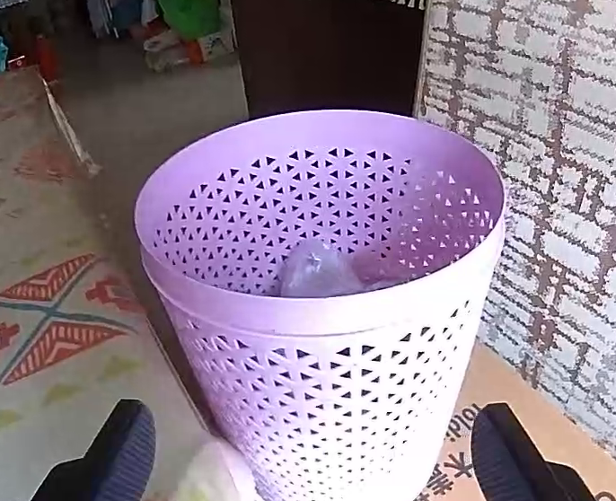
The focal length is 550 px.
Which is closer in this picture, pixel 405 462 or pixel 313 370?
pixel 313 370

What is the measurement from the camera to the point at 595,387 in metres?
0.477

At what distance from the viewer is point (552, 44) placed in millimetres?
422

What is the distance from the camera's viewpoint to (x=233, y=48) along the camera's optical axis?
3.082 metres

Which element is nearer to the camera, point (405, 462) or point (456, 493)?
point (405, 462)

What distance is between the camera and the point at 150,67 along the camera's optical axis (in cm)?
303.8

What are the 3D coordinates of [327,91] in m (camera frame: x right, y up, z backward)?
(0.060, 0.500, -1.679)

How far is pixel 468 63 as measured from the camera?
1.679ft

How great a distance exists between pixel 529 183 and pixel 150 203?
0.351 meters

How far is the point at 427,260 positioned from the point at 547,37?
228 millimetres

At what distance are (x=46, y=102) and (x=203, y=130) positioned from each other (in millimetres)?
1724

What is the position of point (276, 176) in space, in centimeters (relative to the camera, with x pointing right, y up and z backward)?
(-2.4, 5.5, -41.0)

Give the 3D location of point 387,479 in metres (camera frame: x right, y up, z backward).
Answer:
(0.052, -0.151, -0.338)

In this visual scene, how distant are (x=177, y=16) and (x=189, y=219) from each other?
9.724 feet

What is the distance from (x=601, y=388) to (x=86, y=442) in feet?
1.519

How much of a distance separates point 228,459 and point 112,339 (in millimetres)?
86

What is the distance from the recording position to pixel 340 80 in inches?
65.96

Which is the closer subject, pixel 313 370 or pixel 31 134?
pixel 313 370

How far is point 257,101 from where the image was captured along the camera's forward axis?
1.867m

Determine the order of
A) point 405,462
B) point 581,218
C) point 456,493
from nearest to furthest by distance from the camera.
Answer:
point 405,462 < point 456,493 < point 581,218

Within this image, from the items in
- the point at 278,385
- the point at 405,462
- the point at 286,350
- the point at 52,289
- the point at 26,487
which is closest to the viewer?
the point at 26,487

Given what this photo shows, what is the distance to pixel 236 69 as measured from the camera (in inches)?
111.08

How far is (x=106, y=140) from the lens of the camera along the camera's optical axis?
2.314 metres
